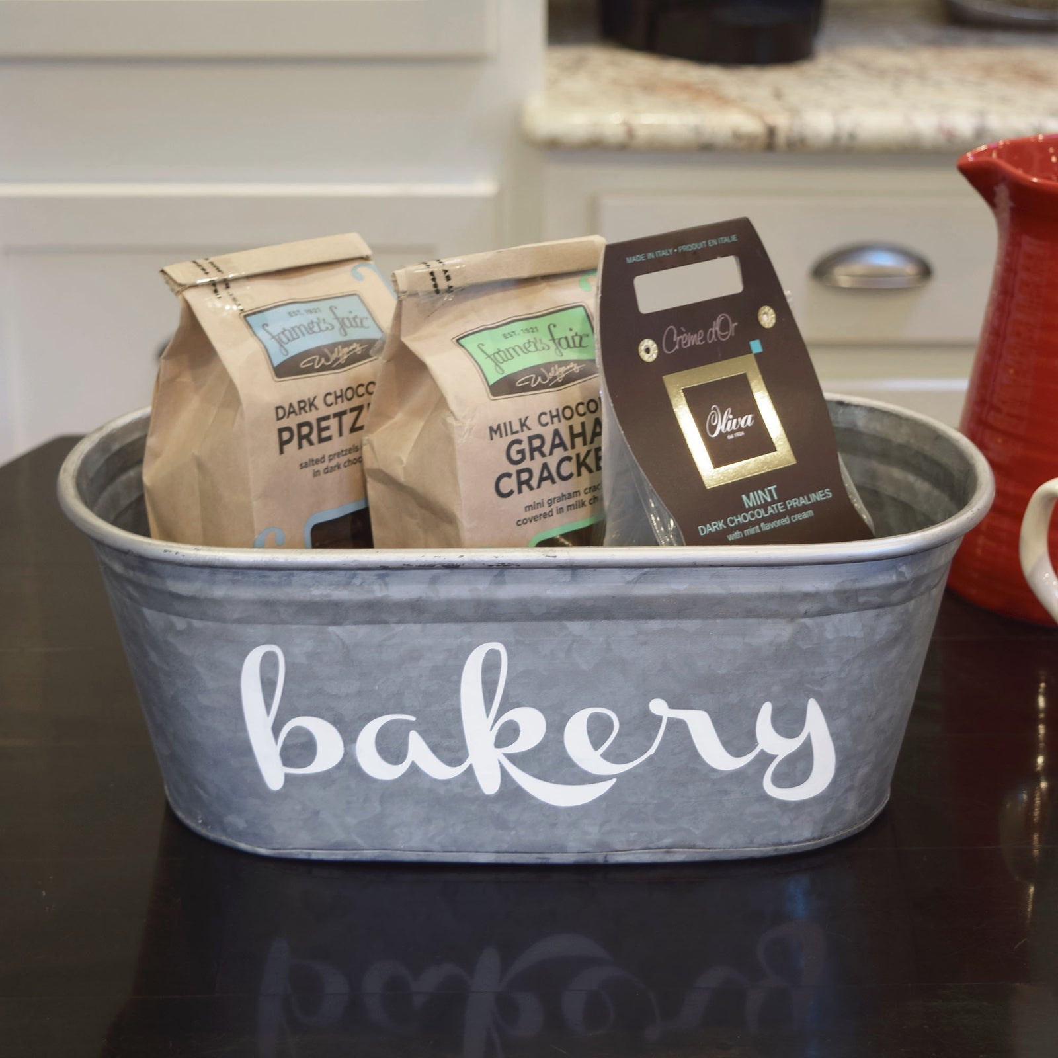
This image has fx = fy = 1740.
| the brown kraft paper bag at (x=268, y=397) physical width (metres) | 0.083 |
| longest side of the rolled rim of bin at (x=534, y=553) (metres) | 0.305 |
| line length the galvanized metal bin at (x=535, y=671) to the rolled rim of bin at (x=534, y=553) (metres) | 0.049 |
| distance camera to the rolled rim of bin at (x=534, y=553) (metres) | 0.585 |
